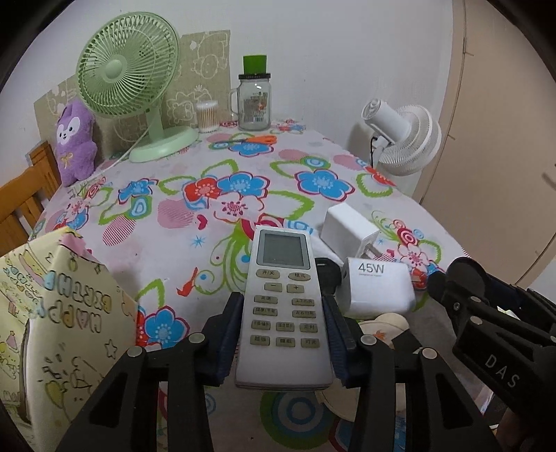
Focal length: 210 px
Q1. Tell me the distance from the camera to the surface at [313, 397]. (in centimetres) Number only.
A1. 11.3

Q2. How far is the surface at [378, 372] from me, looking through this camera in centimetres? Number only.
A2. 5.6

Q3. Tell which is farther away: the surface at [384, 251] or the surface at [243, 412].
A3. surface at [384, 251]

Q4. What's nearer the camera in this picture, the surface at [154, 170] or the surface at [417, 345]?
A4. surface at [417, 345]

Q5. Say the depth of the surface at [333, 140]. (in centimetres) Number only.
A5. 70.3

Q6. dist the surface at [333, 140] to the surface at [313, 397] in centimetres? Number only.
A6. 77.8

